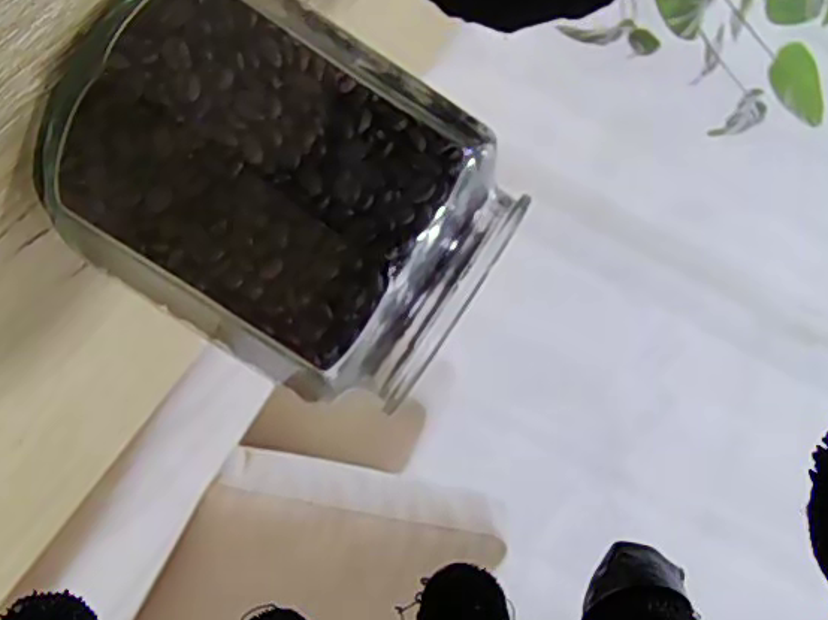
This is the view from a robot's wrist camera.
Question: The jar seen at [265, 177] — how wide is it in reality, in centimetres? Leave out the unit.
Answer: 14.3

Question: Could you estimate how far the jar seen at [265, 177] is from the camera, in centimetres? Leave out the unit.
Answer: 25.0

